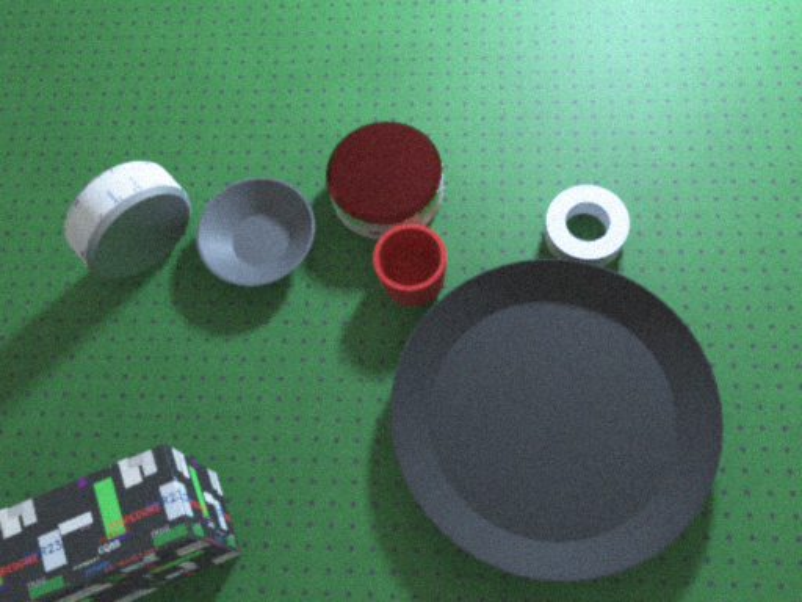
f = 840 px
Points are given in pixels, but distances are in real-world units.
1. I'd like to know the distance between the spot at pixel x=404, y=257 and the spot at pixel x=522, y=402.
13.6 centimetres
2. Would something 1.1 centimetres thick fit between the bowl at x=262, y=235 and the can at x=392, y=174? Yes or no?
yes
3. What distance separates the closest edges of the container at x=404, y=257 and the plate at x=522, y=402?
0.9 centimetres
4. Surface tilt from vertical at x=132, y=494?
90°
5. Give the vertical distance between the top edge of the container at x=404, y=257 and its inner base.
3.3 centimetres
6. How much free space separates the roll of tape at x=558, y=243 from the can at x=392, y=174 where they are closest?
7.9 centimetres
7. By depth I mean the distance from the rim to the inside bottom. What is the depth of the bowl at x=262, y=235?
1.7 centimetres
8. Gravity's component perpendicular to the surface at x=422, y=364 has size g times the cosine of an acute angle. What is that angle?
37°
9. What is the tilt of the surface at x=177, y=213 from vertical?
0°
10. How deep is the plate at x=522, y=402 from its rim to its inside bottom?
1.8 centimetres
